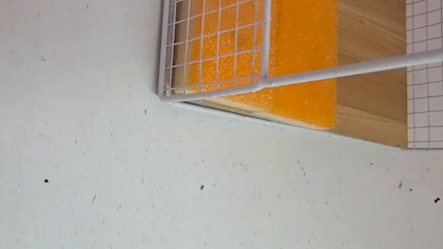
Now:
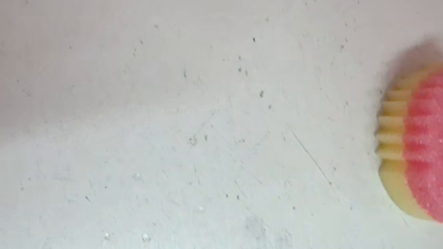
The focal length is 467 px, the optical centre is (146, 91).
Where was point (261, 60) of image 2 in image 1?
out of view
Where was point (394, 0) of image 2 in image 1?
[365, 247]
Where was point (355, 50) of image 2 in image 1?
out of view
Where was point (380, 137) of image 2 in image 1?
out of view
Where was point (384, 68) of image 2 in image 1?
out of view
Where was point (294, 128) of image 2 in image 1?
out of view
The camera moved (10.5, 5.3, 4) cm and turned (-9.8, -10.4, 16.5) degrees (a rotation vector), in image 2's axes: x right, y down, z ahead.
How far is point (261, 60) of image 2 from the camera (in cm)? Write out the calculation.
Same point in image 1: out of view, so can't triangulate
Depth by eye ≈ 28.8 cm
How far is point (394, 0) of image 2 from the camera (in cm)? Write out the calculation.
Same point in image 1: (365, 247)
Lens distortion: small, but non-square pixels can throw off triangulation
Depth by eye ≈ 34.0 cm
